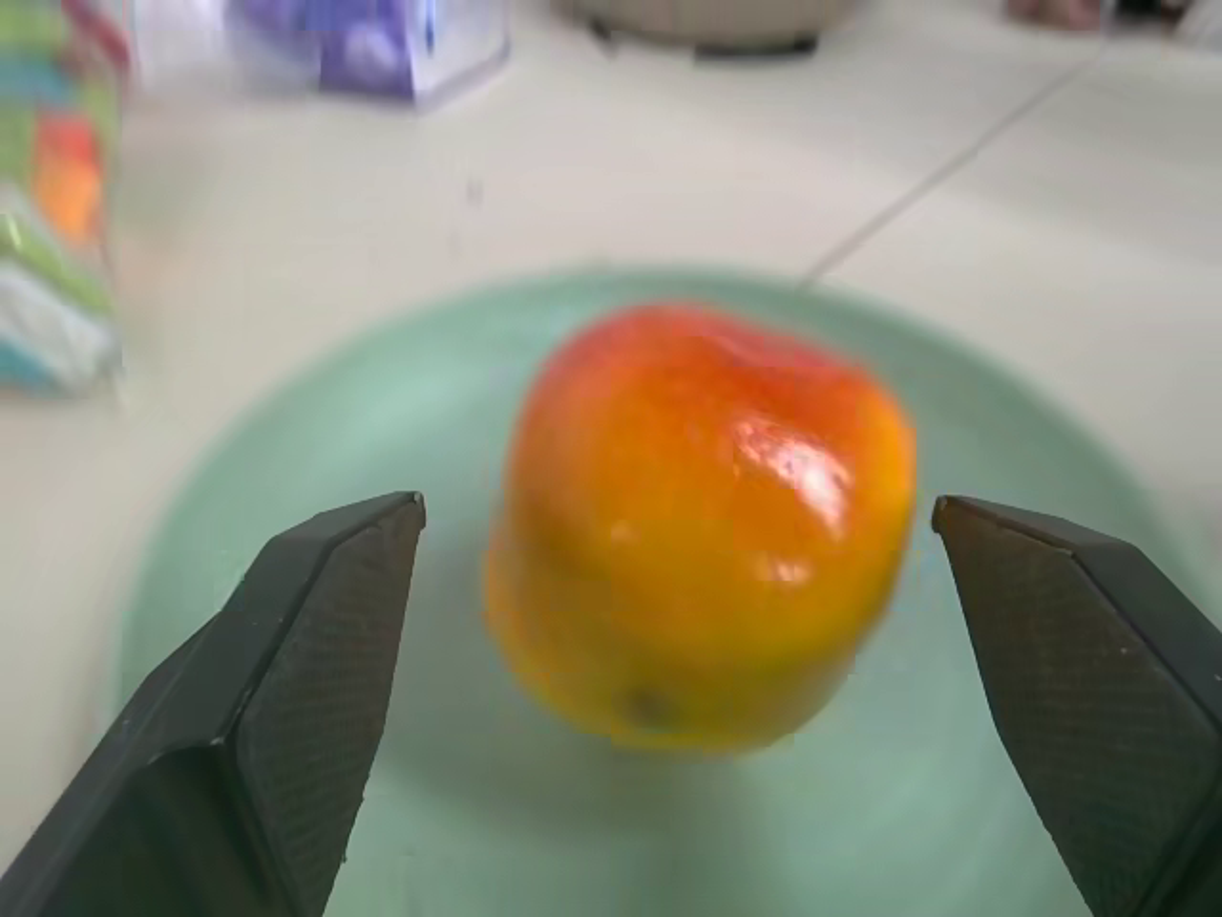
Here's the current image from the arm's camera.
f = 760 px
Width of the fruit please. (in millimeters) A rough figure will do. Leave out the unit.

53

